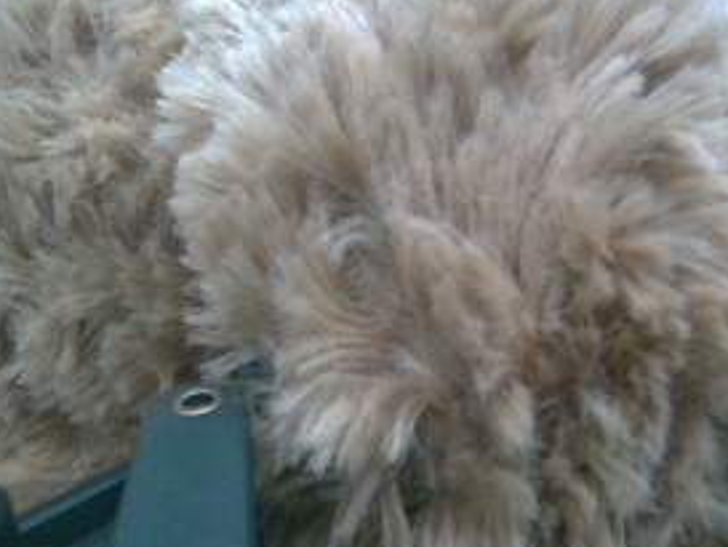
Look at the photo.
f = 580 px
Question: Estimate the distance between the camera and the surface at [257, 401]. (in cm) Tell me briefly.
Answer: Somewhere near 7.9 centimetres.

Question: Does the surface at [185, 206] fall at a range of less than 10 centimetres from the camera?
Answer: Yes.

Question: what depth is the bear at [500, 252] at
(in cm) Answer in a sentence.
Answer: That's 6.7 centimetres.

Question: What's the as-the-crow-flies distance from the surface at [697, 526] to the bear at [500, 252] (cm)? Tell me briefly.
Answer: approx 3.8 centimetres

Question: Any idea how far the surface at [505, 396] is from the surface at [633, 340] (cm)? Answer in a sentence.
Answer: They're about 1.6 centimetres apart.

